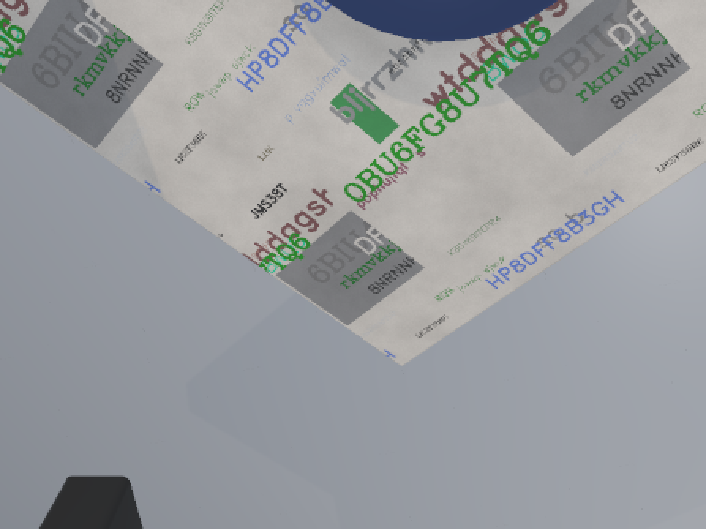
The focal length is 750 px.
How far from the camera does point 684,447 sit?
1555mm

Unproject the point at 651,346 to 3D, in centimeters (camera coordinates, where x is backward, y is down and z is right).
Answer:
(-138.1, 15.6, 56.4)

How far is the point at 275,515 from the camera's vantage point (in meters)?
1.92

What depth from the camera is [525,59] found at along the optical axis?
0.36m

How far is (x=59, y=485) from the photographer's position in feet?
6.42

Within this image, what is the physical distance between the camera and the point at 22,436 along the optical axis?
183.9cm

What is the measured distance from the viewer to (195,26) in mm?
372

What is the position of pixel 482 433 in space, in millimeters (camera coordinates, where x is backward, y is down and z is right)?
(-1612, 363, 280)

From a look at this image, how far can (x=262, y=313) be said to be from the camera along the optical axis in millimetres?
1466

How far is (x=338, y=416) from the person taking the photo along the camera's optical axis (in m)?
1.64

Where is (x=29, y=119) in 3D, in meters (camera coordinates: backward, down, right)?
(-1.249, -0.238, -0.525)

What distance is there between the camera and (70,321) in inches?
61.22
